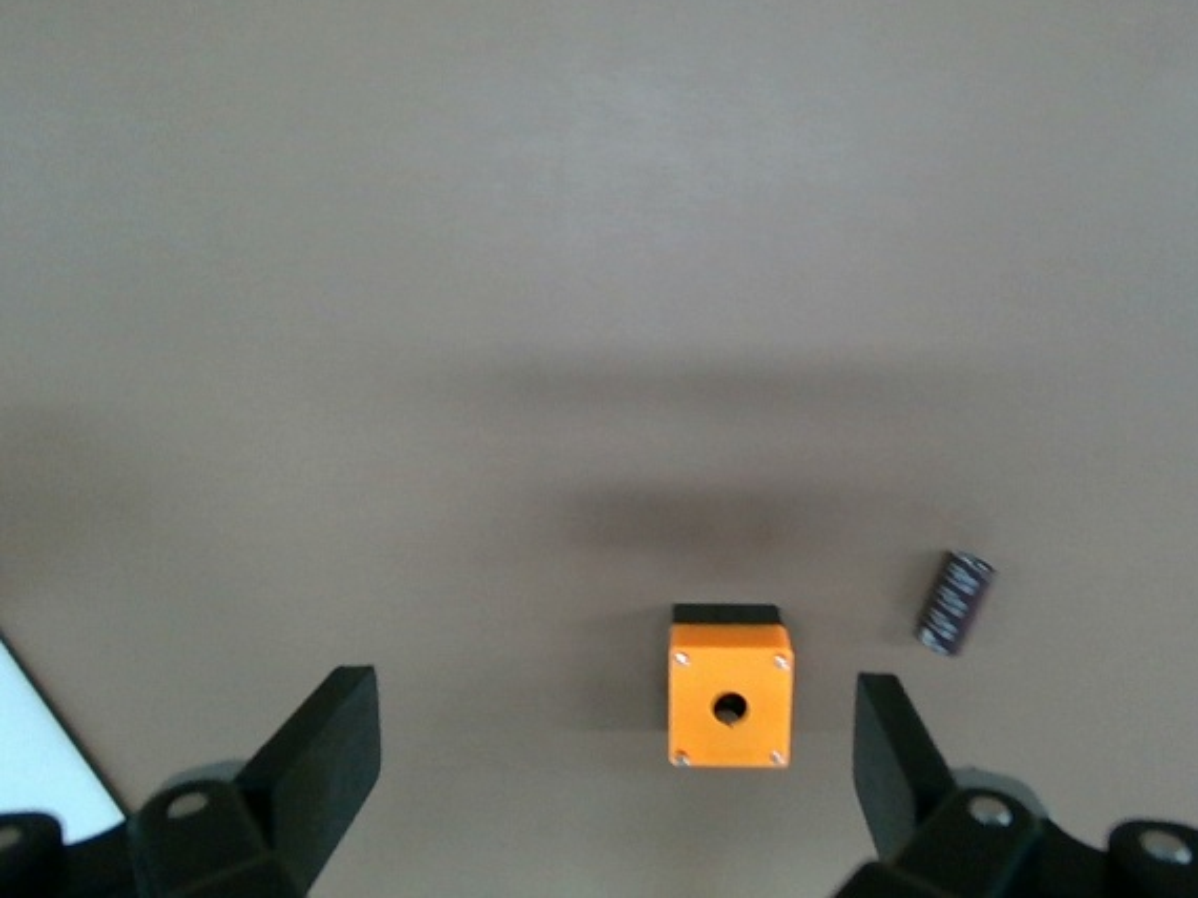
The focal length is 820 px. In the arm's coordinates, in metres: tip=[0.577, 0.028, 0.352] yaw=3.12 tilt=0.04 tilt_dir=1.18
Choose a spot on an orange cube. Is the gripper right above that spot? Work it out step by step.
Orange cube: at (730, 690)
Spot straight below the gripper: (662, 408)
Error right in the image ≈ 0.038 m
Error up in the image ≈ -0.161 m
Image right, in the arm's axes = (cos(yaw), sin(yaw)) = (cos(3.12), sin(3.12)) = (-1.000, 0.022)
Image up, in the arm's axes = (-sin(yaw), cos(yaw)) = (-0.022, -1.000)
Move = error right × image right + error up × image up = 0.038 × (-1.000, 0.022) + (-0.161) × (-0.022, -1.000) = (-0.034, 0.162) m
Target = tip + move = (0.577, 0.028) + (-0.034, 0.162) = (0.543, 0.190) m
Distance to move = √((-0.034)² + 0.162²) = 0.166 m
Lined up (within 0.02 m)? 0.166 ≥ 0.02, so no
